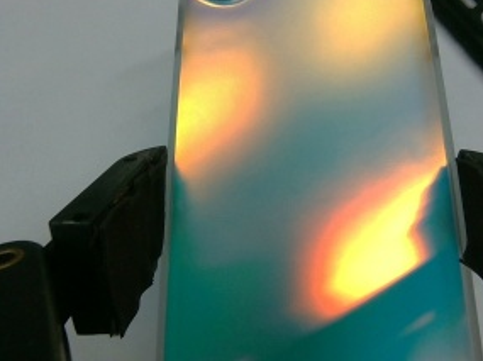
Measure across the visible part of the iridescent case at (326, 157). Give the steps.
True size ≈ 6.2 cm
Edge pixels: (175, 157), (446, 157)
Apparent size = 446 - 175 = 271 px
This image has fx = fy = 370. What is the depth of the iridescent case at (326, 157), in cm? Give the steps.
Distance from the camera = focal length * true size / apparent size = 370 * 6.2 / 271 = 8.5 cm
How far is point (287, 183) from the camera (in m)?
0.082
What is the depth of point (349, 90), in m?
0.088
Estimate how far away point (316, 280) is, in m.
0.077
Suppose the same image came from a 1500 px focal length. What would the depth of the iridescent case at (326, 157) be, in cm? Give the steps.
Distance from the camera = focal length * true size / apparent size = 1500 * 6.2 / 271 = 34.3 cm
